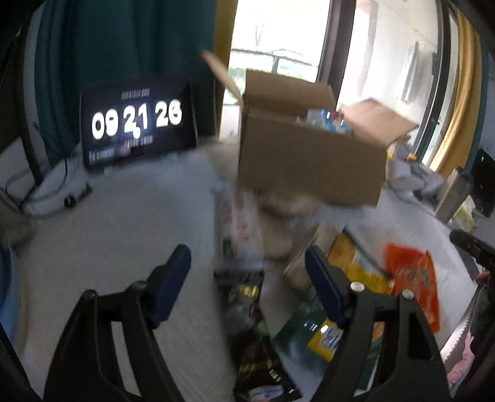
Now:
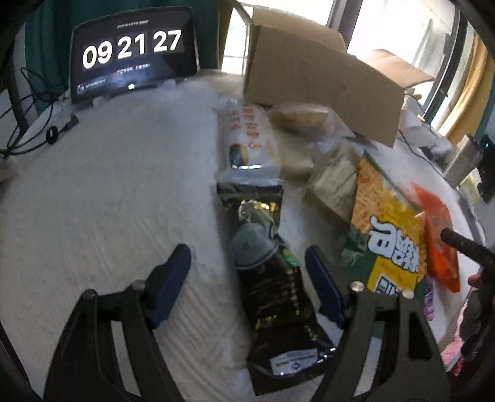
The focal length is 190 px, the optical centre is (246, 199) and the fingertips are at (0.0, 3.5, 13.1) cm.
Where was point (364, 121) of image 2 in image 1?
[348, 190]
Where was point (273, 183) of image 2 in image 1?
[257, 268]
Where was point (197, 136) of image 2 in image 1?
[198, 218]
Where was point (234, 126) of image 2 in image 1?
[227, 218]
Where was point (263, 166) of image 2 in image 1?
[249, 256]
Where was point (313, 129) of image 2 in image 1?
[294, 215]
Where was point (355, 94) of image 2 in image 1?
[339, 168]
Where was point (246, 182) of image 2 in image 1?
[236, 269]
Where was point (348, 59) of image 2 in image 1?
[331, 136]
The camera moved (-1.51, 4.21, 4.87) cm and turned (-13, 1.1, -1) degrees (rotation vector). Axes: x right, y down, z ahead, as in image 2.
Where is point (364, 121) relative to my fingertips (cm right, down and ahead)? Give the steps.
In image 1: (348, 190)
Lens distortion: too large to triangulate
Depth ≈ 22.5 cm
Right of the camera ≈ 17.7 cm
Down from the camera ≈ -11.6 cm
From the fingertips = (right, down, depth) - fingertips = (17.7, -11.6, 22.5) - (0.0, 3.5, 13.1) = (17.7, -15.1, 9.4) cm
Between the fingers? no
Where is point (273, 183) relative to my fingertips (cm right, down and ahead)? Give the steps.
In image 1: (257, 268)
Lens distortion: too large to triangulate
Depth ≈ 15.6 cm
Right of the camera = (x - centre x) · depth / focal length = (273 - 246) · 15.6 / 190 = 2.2 cm
Down from the camera = (y - centre y) · depth / focal length = (183 - 199) · 15.6 / 190 = -1.3 cm
From the fingertips = (right, down, depth) - fingertips = (2.2, -1.3, 15.6) - (0.0, 3.5, 13.1) = (2.2, -4.8, 2.5) cm
Between the fingers? no
